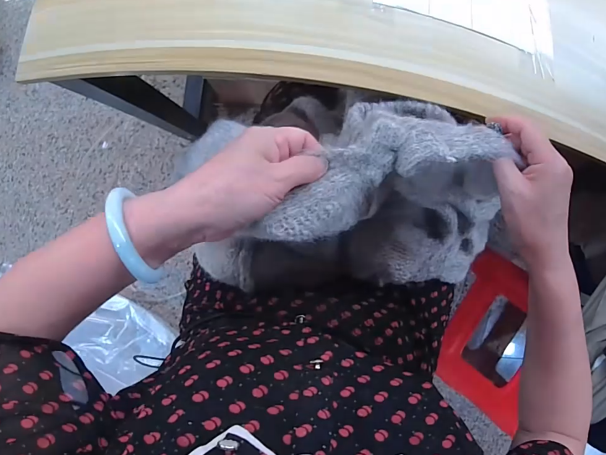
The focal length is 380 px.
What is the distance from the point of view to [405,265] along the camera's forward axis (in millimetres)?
368

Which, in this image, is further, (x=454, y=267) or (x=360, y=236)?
(x=454, y=267)

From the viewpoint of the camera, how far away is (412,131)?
28.0cm

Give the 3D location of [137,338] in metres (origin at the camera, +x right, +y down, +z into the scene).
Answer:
(-0.496, 0.327, 1.034)

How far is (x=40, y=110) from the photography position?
3.183ft

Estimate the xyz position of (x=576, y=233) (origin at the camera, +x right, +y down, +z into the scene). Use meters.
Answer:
(0.707, -0.010, 0.798)

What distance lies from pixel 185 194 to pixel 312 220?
9.3 cm

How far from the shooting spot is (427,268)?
435 mm

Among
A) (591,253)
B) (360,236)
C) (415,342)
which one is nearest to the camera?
(360,236)

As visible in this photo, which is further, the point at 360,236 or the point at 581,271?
the point at 581,271

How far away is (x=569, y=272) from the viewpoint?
243mm

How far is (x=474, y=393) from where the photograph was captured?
873 mm

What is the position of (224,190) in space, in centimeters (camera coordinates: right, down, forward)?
(-4.6, -2.2, 22.3)

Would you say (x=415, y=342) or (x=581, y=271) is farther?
(x=581, y=271)

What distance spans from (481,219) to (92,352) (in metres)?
1.104

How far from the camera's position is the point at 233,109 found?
1.027 meters

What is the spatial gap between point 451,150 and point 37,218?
1212 mm

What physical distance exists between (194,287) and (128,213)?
28.7 centimetres

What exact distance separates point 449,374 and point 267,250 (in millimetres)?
803

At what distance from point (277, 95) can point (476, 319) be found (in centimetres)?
80.1

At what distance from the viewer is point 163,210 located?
8.63 inches

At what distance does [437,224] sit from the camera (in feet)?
1.331

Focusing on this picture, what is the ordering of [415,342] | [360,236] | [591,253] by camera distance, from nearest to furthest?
[360,236], [415,342], [591,253]
